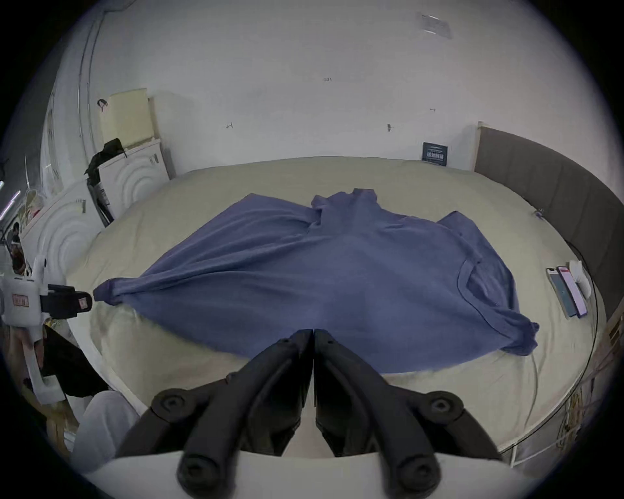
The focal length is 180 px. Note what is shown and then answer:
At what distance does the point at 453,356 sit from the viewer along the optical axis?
0.476 ft

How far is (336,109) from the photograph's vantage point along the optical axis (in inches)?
32.49

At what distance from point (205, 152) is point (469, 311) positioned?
1.519m

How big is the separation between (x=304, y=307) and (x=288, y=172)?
61.6 centimetres

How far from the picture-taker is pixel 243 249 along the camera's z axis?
289 mm

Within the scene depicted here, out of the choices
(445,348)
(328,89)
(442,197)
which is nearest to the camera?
(445,348)

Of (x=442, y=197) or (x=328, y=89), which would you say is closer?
(x=442, y=197)

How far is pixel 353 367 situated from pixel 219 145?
1.375 m

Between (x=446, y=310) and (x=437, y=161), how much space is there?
111.2 centimetres

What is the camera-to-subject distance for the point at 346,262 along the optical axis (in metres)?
0.255

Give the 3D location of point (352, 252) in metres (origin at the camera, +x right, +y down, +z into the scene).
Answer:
(0.060, 0.004, 0.267)

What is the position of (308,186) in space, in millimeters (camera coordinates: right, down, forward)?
(-11, -186, 520)

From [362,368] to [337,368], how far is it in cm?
1.1

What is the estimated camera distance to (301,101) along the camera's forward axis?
0.817 m

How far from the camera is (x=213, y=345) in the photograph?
0.573 feet

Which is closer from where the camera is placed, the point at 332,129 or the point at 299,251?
the point at 299,251

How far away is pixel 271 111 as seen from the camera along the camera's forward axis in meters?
0.866

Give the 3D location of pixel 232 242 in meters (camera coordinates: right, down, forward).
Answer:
(-0.135, -0.012, 0.294)

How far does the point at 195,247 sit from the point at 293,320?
223 mm

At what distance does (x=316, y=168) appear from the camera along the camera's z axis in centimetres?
69.8

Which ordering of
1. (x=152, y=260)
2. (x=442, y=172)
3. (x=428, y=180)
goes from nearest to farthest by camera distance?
1. (x=152, y=260)
2. (x=428, y=180)
3. (x=442, y=172)

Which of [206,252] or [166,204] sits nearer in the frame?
[206,252]

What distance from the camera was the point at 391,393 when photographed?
48mm
